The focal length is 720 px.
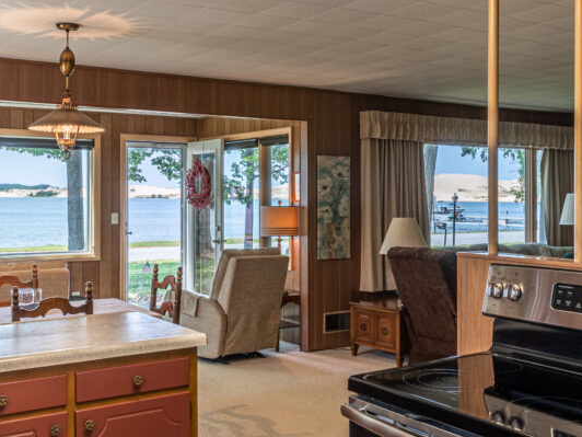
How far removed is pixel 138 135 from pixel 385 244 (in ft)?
10.0

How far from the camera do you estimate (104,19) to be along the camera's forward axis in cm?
377

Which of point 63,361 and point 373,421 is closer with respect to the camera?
point 373,421

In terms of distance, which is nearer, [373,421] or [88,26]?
[373,421]

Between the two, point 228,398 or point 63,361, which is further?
point 228,398

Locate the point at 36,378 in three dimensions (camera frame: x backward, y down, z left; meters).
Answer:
(-2.33, 0.51, 0.82)

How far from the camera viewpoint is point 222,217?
7.71 m

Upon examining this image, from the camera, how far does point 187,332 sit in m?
2.69

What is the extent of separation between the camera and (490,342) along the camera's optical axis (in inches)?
95.6

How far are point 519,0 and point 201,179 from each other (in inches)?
189

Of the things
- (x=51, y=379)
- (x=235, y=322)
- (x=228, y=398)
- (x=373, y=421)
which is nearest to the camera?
(x=373, y=421)

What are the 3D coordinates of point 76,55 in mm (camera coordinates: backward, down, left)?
(-4713, -1080, 1424)

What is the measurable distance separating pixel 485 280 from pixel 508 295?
0.23m

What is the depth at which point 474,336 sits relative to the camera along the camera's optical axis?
8.24 feet

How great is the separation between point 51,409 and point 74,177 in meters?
5.30

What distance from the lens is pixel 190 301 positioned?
237 inches

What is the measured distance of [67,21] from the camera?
12.5ft

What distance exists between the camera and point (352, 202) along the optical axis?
6.58m

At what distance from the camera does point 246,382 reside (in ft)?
17.3

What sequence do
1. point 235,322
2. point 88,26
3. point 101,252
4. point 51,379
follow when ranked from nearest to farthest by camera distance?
1. point 51,379
2. point 88,26
3. point 235,322
4. point 101,252

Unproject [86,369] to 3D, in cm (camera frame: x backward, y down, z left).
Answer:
(-243, 51, 69)

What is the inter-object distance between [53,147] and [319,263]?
2984mm

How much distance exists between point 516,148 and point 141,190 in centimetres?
414
